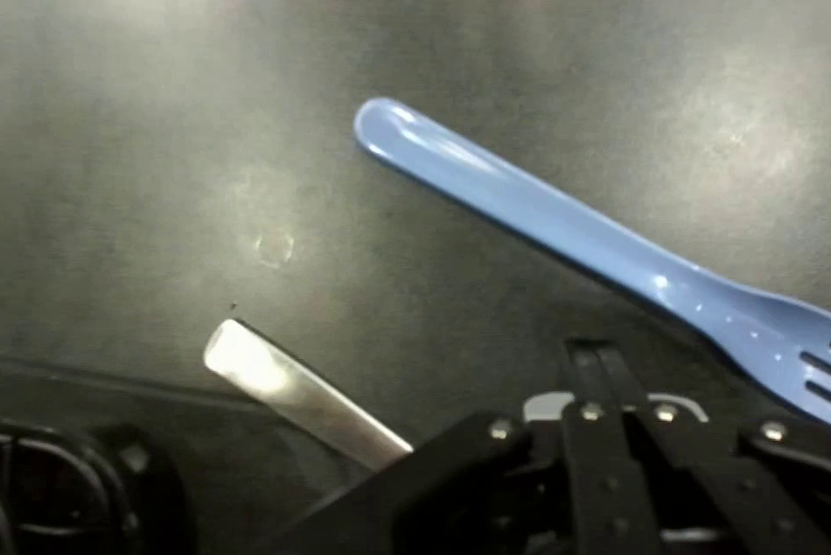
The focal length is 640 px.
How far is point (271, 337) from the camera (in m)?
0.207
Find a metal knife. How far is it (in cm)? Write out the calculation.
Pixel: (304, 393)
Opposite edges: (291, 422), (321, 377)
Apparent size = √((321 − 291)² + (422 − 377)²) = 54 px
Actual size ≈ 1.8 cm
Depth = focal length × actual size ÷ apparent size = 640 × 1.8 ÷ 54 = 21.3 cm
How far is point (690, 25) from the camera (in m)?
0.187
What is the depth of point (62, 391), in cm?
21.7
